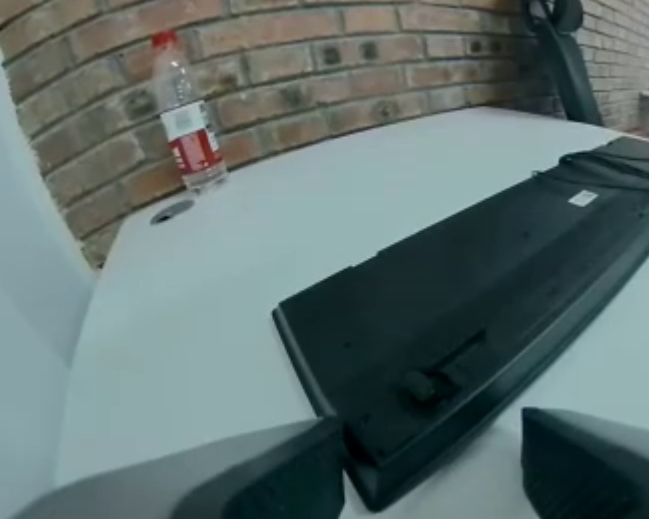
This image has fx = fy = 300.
[request] what is distance of point <551, 311> to the camera
Report lengths in cm.
[reply] 9.4cm
[request] distance camera point <309, 21>
Report lengths in cm.
[reply] 45.6cm
[request] What's the spatial distance between point <269, 45> and point <641, 175>? Report lengths in cm.
[reply] 53.6cm
[request] Who's closer to the camera, point <577, 93> or point <405, 361>?
[reply] point <405, 361>
[request] What's the spatial distance between point <551, 311> and point <405, 361>? Report lengths in cm.
[reply] 6.2cm
[request] Work out how far point <269, 45> is from the camera's viewpoint. Report lengths in cm.
[reply] 45.7cm
[request] Nearer to camera: point <641, 175>, or point <427, 317>?
[reply] point <427, 317>
[request] Distance between point <427, 317> and point <577, 93> please
Report lengths in cm.
[reply] 60.8cm
